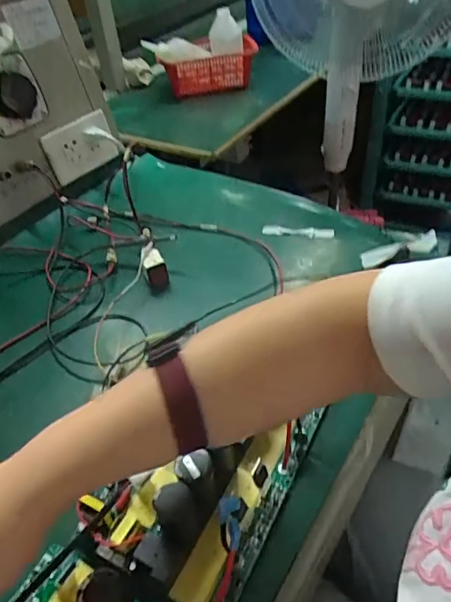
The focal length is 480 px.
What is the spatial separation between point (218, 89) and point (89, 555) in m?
0.866

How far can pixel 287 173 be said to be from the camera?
1.310 metres

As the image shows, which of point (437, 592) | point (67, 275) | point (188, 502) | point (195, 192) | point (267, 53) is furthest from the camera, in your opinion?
point (267, 53)

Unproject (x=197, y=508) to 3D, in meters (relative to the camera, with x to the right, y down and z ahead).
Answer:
(-0.021, 0.158, 0.370)

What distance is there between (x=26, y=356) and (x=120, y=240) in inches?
7.23

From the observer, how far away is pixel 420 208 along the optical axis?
1.513 m

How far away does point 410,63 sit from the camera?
1031 millimetres

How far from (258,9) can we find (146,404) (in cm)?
74.8

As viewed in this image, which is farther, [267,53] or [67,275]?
[267,53]

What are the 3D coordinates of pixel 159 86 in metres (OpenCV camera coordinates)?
(-0.141, -0.463, 1.042)

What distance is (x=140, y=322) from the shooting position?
1.845ft

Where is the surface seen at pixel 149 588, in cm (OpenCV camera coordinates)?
(-5.5, 21.0, 35.3)

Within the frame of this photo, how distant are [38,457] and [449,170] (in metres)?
1.466

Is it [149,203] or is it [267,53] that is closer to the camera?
[149,203]

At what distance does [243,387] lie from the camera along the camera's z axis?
304mm

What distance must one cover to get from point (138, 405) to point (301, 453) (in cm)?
19.0

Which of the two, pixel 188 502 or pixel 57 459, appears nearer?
pixel 57 459

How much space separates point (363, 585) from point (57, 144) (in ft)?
2.227

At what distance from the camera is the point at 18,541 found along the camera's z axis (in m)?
0.273

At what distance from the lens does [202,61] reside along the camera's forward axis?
94.0cm

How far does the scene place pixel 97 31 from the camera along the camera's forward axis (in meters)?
0.974

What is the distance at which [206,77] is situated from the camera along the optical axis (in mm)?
954

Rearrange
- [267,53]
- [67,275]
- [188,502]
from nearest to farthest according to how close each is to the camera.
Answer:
[188,502]
[67,275]
[267,53]
